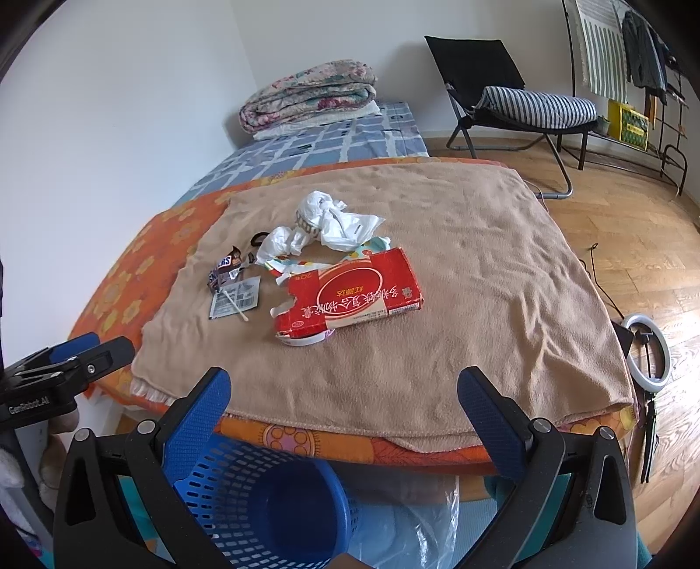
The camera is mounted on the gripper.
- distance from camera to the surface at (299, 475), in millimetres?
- About 425 mm
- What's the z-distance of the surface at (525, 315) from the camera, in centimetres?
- About 23.9 cm
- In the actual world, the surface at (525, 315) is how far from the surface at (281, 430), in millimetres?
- About 275 mm
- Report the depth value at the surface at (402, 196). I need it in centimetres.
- About 44.2 cm
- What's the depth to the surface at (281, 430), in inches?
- About 9.0 in
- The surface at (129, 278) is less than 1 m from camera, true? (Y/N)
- Y
